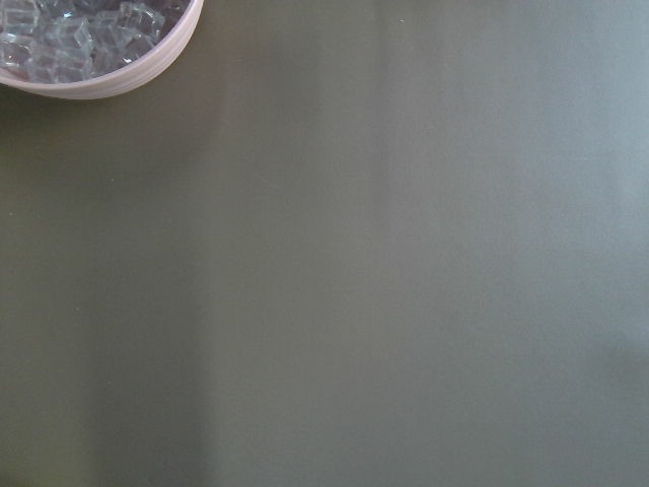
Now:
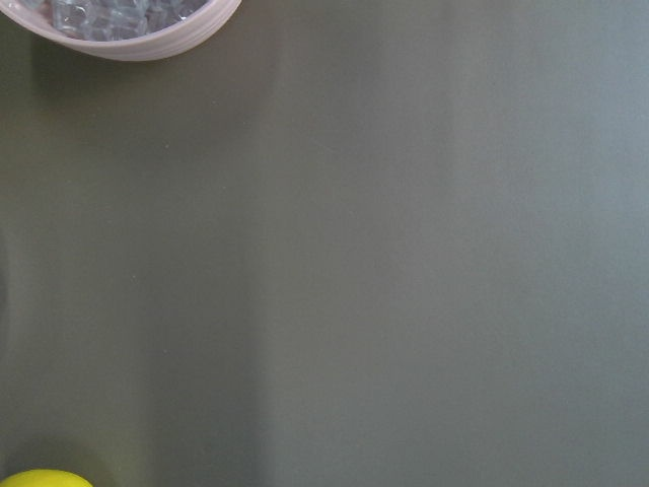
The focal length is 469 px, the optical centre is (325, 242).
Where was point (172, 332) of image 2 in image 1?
[116, 364]
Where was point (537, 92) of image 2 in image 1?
[465, 134]
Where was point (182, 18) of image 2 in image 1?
[126, 61]
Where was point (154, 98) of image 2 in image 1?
[100, 133]
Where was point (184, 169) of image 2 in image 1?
[129, 203]
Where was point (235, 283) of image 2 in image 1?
[180, 315]
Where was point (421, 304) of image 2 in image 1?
[360, 332]
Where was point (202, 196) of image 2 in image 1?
[147, 229]
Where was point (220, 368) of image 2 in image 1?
[164, 400]
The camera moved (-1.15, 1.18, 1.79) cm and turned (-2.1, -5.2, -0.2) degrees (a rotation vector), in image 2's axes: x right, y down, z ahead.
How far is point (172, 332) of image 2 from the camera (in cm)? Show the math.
In image 1: (116, 364)
Lens distortion: small
Corrected for the turn = (116, 364) rotated by (2.1, 5.2, 0.2) degrees = (166, 341)
Parallax in y = 341 - 332 = 9 px, too small to triangulate
Depth by eye ~ 37.3 cm
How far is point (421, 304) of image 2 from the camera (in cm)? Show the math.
In image 1: (360, 332)
Lens distortion: small
Corrected for the turn = (360, 332) rotated by (2.1, 5.2, 0.2) degrees = (403, 315)
Parallax in x = 403 - 421 = -18 px
Pixels from centre = 403 - 325 = 78 px
Depth = (focal length * move right - pixels from centre * move ahead) / parallax = (469 * (-1.15) - 78 * 1.79) / (-18) = (-539.35 - 139.62) / (-18) = -678.97 / (-18) = 37.7 cm
